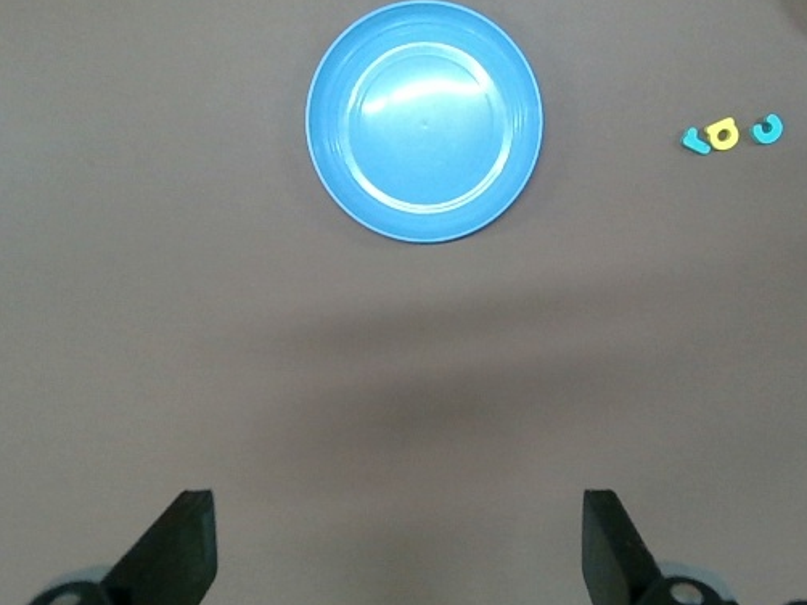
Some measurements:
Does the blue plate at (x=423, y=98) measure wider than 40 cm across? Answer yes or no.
No.
